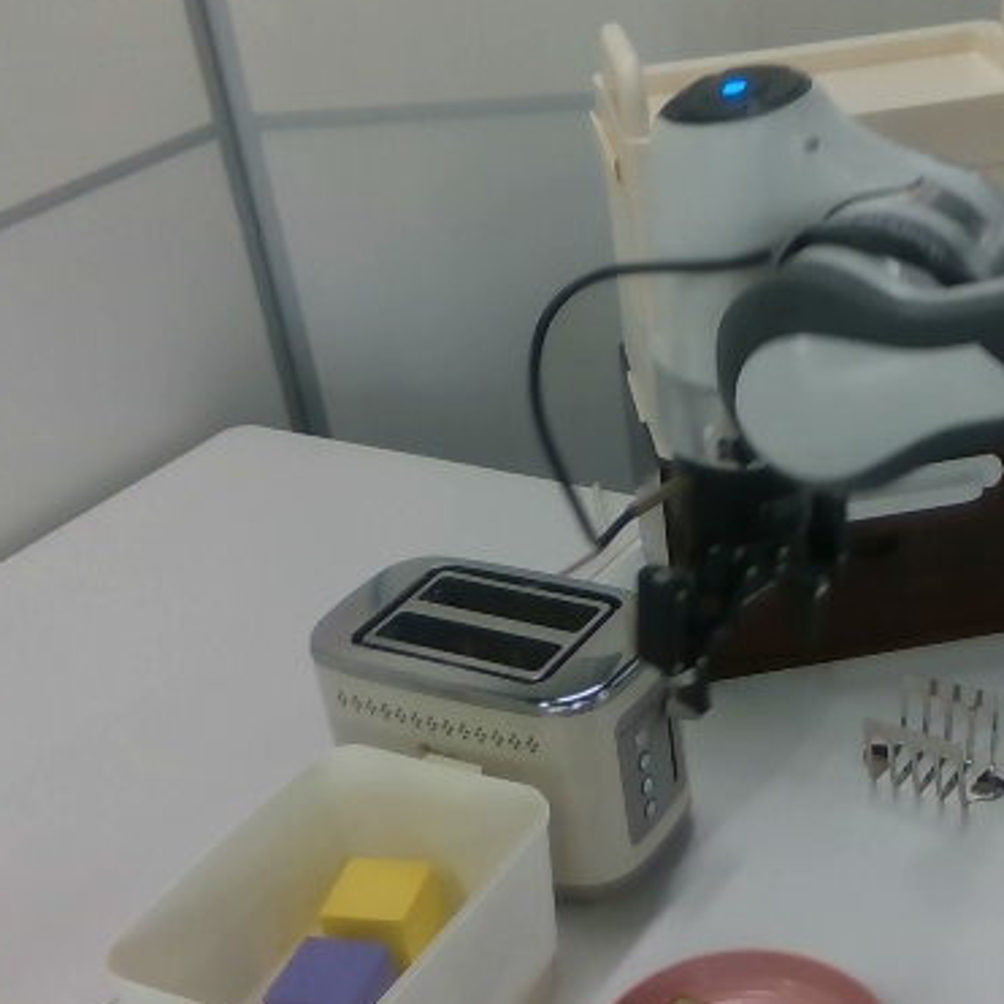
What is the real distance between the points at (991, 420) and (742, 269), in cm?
16.0
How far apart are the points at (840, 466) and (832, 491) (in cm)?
2.9
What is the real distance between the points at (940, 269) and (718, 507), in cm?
20.2
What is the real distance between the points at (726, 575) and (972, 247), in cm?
24.5
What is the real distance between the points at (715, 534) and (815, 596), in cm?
12.2
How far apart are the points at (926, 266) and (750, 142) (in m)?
0.10
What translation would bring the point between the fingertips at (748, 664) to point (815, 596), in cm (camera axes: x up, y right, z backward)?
3.9, 3.9, 0.4
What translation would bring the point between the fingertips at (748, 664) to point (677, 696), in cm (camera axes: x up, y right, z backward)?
-1.8, -4.0, 3.4
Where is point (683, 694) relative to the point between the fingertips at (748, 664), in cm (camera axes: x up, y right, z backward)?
-1.6, -3.7, 4.4
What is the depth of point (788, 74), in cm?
73.7
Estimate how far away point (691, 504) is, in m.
0.85
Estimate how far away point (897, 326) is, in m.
0.64
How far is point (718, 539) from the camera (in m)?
0.86
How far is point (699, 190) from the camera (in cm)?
72.7
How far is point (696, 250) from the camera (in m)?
0.74
